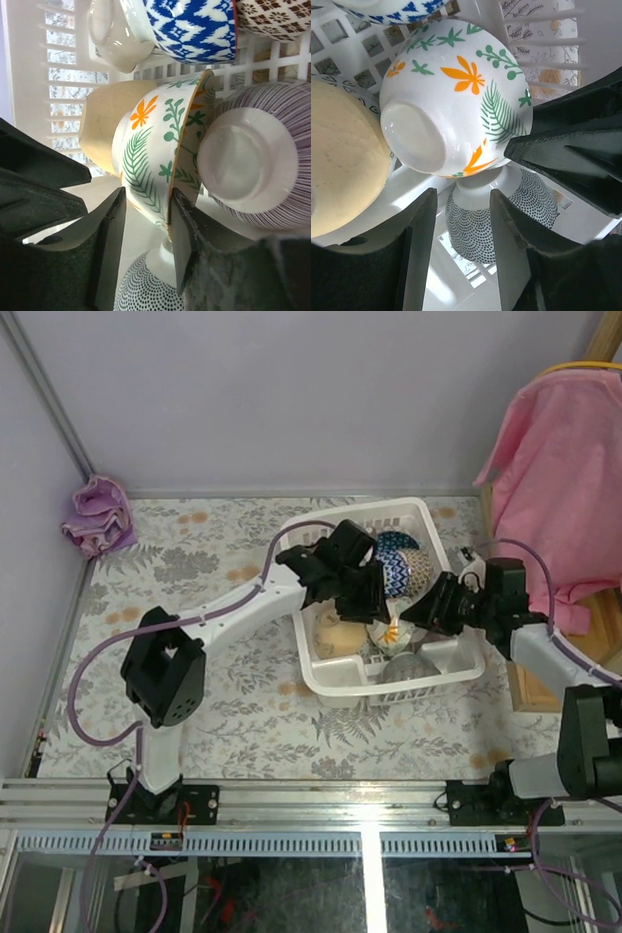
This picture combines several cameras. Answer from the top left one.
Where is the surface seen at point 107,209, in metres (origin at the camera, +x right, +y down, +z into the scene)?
(-0.020, 0.022, 0.103)

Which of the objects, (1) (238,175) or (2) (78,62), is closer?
(1) (238,175)

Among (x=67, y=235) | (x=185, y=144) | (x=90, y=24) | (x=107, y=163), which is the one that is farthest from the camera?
(x=90, y=24)

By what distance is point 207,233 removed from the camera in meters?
0.079

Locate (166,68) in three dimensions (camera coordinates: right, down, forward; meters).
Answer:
(0.012, -0.094, 0.274)

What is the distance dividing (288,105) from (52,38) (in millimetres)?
259

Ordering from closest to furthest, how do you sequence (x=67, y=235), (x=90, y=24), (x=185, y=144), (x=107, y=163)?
(x=67, y=235)
(x=185, y=144)
(x=107, y=163)
(x=90, y=24)

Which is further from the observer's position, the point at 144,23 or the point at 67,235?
the point at 144,23

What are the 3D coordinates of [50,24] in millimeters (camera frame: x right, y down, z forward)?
(-118, -147, 281)

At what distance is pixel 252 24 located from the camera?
139 millimetres

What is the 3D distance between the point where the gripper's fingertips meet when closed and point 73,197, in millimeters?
47

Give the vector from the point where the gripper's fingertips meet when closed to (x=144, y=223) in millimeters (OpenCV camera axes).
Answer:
(-7, 51, 113)

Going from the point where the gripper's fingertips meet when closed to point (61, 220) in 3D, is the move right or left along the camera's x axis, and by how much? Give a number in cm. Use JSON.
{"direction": "left", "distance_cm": 5.5}

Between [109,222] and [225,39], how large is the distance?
11.6 centimetres

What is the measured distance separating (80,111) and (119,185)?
101 millimetres

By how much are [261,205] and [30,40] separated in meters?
0.279

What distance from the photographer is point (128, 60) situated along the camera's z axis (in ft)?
0.852

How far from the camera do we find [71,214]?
0.517 feet

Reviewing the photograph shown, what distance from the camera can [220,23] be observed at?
0.134 m

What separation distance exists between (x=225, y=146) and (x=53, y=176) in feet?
0.407

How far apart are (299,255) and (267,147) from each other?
0.374 ft

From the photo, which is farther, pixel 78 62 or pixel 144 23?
pixel 78 62

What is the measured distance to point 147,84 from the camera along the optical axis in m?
0.251

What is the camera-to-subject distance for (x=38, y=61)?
275 mm

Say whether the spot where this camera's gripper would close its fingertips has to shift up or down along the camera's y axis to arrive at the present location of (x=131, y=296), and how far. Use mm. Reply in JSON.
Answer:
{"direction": "down", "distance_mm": 82}

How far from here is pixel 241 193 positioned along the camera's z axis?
146mm

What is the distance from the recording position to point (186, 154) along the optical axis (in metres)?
0.176
